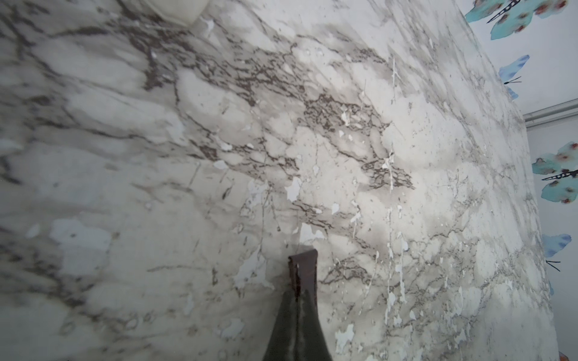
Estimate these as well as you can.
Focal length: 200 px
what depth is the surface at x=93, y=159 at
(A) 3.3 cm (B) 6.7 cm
(B)
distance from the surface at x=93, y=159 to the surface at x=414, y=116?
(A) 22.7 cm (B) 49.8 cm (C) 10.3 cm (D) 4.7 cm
(A)
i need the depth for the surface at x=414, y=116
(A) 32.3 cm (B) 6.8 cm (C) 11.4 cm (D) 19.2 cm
(D)
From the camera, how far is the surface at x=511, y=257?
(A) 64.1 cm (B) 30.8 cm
(B)
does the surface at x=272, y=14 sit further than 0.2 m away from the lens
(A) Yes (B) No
(B)
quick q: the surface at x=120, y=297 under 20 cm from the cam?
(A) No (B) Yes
(B)
